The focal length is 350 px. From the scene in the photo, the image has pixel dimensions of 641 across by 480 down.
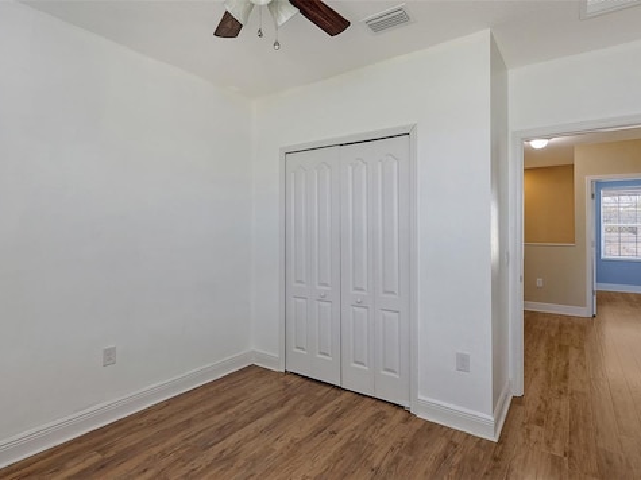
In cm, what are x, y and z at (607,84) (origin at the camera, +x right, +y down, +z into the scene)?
(207, -112, 251)

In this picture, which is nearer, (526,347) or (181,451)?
(181,451)

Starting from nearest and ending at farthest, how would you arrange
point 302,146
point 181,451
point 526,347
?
1. point 181,451
2. point 302,146
3. point 526,347

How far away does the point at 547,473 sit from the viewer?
1.94 metres

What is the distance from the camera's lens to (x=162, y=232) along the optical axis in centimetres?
280

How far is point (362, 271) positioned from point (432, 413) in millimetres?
1156

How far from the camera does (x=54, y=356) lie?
7.23 feet

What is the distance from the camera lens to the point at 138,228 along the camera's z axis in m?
2.64

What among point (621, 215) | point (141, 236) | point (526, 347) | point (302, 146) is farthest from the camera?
point (621, 215)

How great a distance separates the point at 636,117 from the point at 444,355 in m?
2.10

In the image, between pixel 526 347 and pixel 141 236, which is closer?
pixel 141 236

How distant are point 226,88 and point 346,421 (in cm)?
303

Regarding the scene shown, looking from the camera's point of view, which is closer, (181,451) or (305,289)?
(181,451)

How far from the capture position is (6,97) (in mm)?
2020

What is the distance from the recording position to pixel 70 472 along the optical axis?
6.43ft

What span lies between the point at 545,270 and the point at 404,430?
472 cm

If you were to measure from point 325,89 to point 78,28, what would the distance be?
182 centimetres

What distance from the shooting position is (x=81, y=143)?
2338 mm

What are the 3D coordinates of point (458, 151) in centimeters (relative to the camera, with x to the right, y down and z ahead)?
(95, -61, 242)

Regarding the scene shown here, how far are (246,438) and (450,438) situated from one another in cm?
133

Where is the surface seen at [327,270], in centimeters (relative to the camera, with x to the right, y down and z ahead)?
(6, 27, 314)

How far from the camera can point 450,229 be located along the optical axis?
8.07 feet

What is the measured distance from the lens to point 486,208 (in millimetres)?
2310
